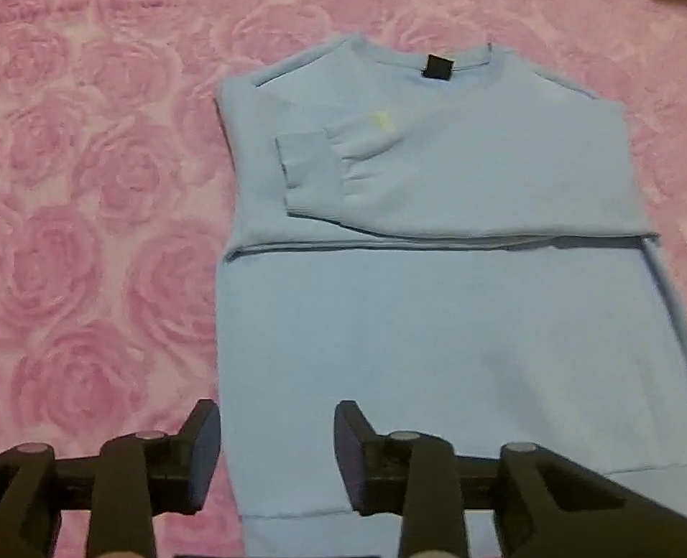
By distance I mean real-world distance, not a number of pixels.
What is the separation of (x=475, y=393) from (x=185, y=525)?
24.5 cm

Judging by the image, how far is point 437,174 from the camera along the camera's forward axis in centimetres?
50.2

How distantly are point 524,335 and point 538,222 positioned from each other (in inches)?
4.34

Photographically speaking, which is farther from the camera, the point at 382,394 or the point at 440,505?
the point at 382,394

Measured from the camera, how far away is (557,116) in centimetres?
57.0

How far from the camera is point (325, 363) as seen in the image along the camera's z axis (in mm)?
415

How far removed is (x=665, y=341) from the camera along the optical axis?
458 mm

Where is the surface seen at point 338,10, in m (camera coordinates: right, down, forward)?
(0.001, -0.339, 0.620)

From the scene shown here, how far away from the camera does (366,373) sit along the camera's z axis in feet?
1.36

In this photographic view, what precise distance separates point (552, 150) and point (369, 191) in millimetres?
220

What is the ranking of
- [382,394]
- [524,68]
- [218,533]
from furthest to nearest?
[524,68], [382,394], [218,533]

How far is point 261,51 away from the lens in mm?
575

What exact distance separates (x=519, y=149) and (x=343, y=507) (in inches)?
15.33

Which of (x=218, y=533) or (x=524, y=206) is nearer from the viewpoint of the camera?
(x=218, y=533)

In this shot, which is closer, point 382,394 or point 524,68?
point 382,394

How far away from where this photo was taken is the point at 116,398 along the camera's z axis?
387mm

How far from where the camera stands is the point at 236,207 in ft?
1.52

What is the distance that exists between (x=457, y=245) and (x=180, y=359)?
258 millimetres

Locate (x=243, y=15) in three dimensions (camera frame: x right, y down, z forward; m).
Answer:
(-0.115, -0.328, 0.601)

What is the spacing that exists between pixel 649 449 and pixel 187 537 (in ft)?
1.29

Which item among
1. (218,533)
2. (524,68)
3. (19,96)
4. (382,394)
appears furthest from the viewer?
(524,68)

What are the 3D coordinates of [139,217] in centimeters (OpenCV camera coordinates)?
(-18.6, -5.8, 46.8)

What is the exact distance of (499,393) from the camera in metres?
0.42
